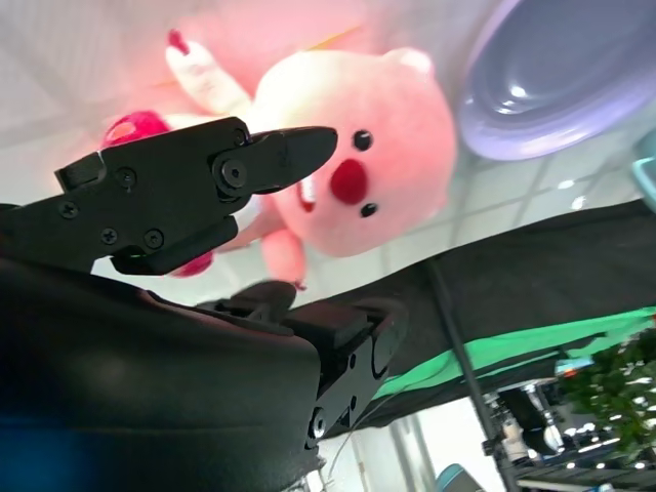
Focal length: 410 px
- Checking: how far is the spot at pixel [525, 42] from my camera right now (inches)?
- The camera is 11 in from the spot at pixel [525, 42].
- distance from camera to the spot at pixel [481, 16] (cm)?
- Estimated at 25 cm.
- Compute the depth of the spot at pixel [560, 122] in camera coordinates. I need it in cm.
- It's about 34 cm away.
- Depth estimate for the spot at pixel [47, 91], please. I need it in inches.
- 8 in.
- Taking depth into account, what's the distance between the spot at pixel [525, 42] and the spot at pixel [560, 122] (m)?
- Around 0.10 m, point to point.
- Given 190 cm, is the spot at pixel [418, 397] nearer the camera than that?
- yes
